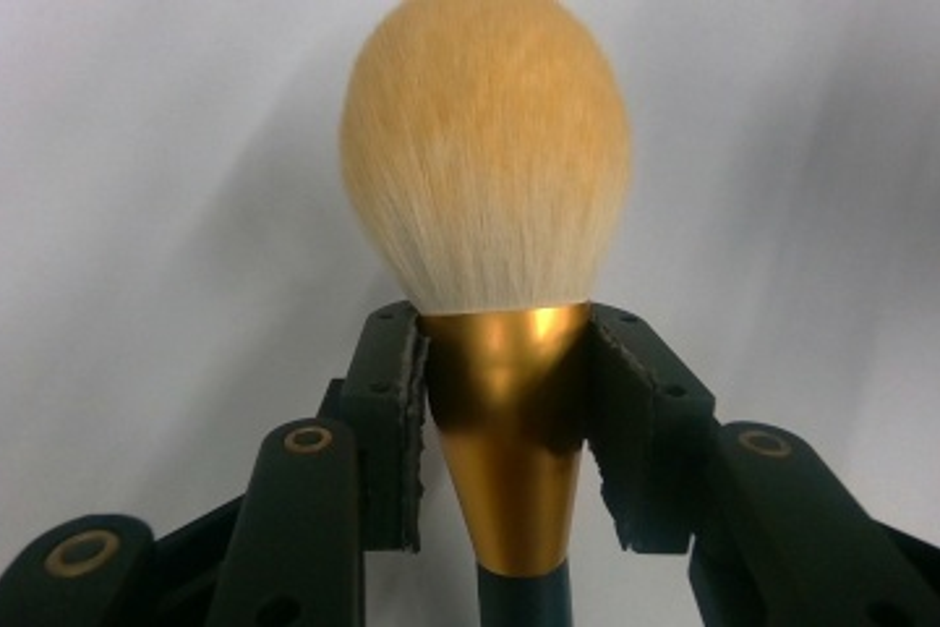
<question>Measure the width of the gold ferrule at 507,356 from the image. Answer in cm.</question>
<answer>2 centimeters.</answer>
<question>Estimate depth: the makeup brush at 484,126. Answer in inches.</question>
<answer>3 inches.</answer>
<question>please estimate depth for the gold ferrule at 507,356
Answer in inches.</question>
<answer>3 inches.</answer>
